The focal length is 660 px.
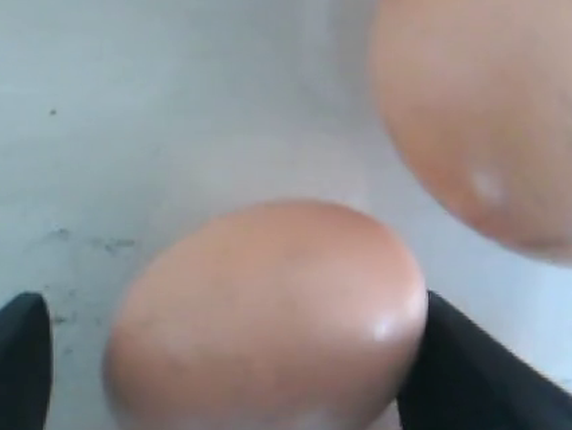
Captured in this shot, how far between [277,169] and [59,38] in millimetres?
51

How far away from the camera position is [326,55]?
12.8 centimetres

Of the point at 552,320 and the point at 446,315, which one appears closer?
the point at 446,315

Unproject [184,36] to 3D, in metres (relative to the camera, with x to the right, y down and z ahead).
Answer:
(-0.020, -0.035, 0.125)

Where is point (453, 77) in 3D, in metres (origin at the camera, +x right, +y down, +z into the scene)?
(0.023, -0.019, 0.093)

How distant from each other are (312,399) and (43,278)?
0.073 metres

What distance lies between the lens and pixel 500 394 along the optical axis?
8.6 centimetres

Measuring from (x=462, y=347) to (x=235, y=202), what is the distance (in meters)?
0.057

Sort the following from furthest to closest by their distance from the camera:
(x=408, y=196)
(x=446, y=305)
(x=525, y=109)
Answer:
1. (x=408, y=196)
2. (x=446, y=305)
3. (x=525, y=109)

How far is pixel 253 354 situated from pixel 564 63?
0.187ft

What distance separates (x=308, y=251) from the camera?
0.320ft

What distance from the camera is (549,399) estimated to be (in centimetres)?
8.6

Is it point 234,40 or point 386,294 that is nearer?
point 386,294

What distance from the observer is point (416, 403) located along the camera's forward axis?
0.108m

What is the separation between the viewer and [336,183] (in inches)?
5.39

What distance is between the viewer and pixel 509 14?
89 mm

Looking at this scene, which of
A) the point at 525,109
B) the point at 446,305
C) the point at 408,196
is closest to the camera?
the point at 525,109

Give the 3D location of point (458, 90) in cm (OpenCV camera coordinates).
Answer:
(2.4, -1.7, 9.3)

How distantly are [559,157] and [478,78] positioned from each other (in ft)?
0.049

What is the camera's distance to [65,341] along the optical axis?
0.147 metres

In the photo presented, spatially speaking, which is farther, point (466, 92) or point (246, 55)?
point (246, 55)

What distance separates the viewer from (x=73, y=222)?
138 millimetres

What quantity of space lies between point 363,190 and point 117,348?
2.38 inches
